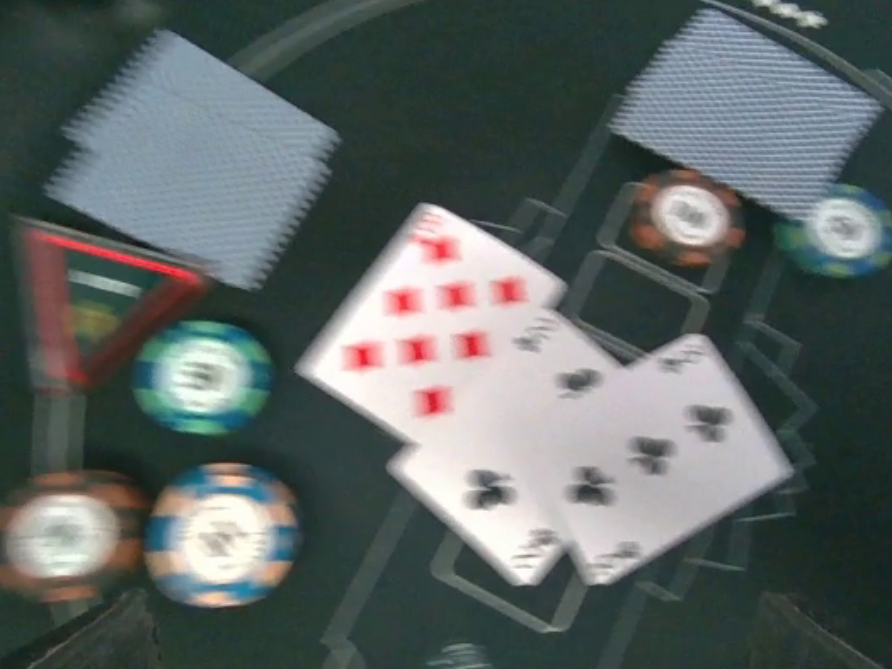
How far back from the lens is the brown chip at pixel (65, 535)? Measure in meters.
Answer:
0.208 m.
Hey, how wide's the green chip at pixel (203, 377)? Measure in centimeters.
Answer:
5.0 cm.
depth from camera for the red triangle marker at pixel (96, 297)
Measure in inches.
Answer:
9.5 in.
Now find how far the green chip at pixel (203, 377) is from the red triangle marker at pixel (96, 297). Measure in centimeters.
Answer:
5.4 cm.
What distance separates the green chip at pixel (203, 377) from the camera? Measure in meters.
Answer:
0.230 m.
